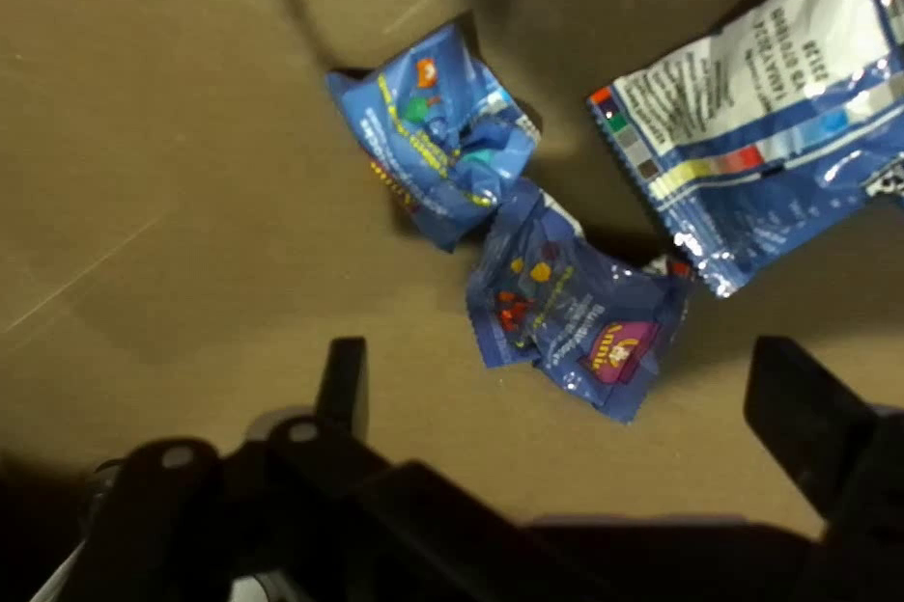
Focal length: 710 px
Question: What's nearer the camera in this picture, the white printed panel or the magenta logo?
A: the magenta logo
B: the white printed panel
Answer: B

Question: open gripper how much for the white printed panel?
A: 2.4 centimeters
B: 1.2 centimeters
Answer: A

